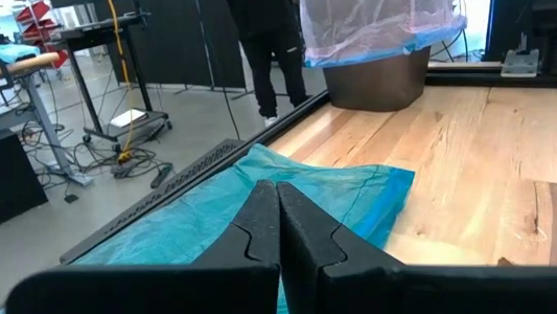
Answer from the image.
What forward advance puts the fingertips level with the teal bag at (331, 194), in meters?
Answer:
0.212 m
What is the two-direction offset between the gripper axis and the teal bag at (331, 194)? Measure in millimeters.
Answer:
Right 73 mm; down 116 mm
